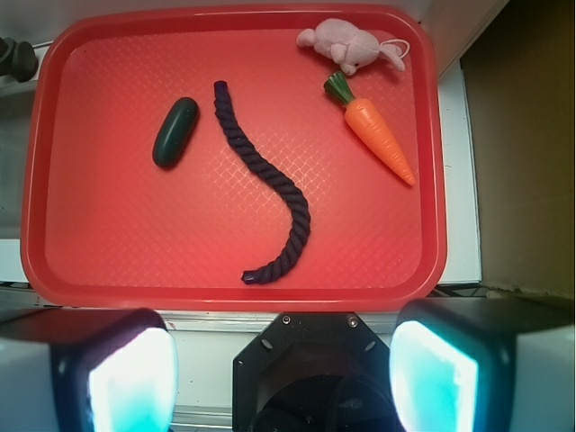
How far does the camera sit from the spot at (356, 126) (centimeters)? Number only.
28.0
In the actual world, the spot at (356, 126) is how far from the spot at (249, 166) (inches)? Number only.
4.3
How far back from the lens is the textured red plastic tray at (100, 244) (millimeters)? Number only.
295
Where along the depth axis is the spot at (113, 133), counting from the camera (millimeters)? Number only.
304
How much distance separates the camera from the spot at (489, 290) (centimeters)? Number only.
27.7
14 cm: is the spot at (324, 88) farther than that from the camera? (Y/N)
Y
